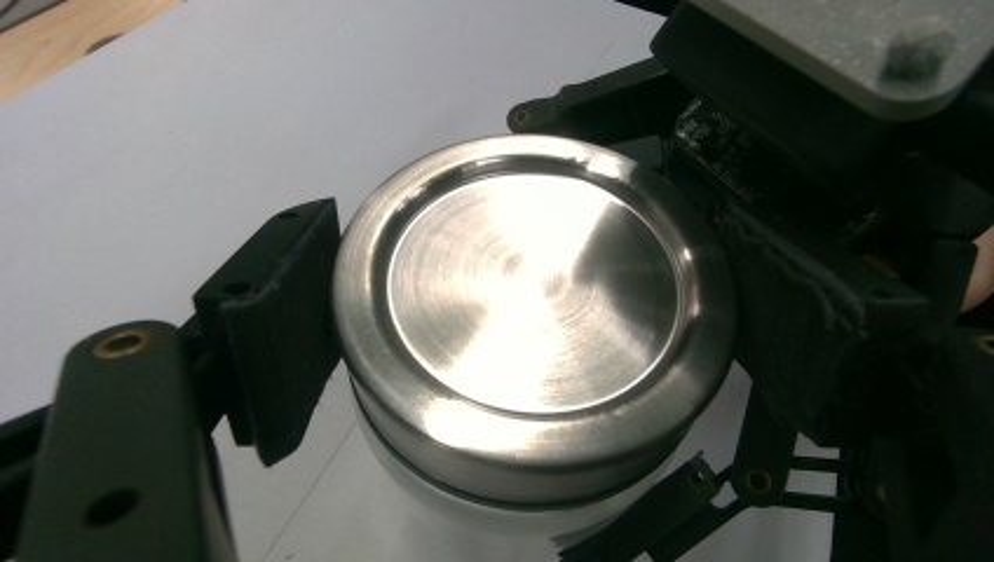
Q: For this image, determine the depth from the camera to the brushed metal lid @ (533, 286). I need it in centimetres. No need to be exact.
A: 9 centimetres
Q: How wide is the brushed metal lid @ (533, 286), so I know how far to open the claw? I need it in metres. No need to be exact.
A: 0.07 metres
